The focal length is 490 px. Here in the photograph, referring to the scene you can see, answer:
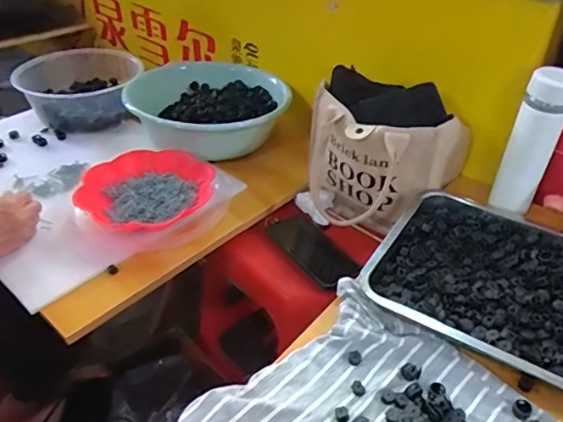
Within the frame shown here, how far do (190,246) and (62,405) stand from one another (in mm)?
346

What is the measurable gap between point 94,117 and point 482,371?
2.543 feet

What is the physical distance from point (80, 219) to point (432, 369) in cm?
51.8

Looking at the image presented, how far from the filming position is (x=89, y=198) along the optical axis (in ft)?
2.49

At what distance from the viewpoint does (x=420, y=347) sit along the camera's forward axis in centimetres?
53.1

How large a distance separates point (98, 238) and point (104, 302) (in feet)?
0.36

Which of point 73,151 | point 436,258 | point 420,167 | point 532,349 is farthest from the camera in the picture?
point 73,151

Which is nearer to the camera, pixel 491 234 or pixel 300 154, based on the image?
pixel 491 234

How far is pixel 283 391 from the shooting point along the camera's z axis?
1.614ft

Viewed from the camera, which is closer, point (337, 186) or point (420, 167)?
point (420, 167)

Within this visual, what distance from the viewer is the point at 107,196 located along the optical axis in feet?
2.54

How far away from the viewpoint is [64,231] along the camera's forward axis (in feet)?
2.38

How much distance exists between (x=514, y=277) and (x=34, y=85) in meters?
0.97

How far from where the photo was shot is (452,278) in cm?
59.4

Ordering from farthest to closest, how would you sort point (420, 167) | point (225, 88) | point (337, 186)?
1. point (225, 88)
2. point (337, 186)
3. point (420, 167)

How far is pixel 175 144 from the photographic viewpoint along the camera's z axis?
856mm

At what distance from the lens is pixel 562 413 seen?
472mm

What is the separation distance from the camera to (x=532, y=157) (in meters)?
0.68

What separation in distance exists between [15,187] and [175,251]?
0.30 meters

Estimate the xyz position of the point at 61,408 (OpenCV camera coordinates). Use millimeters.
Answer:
(-351, 315, 801)

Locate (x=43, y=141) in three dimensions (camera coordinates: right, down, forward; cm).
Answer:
(-43.0, -12.5, 91.0)

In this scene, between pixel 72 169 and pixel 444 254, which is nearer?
pixel 444 254

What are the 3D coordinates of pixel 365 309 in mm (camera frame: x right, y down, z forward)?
(96, 114, 563)
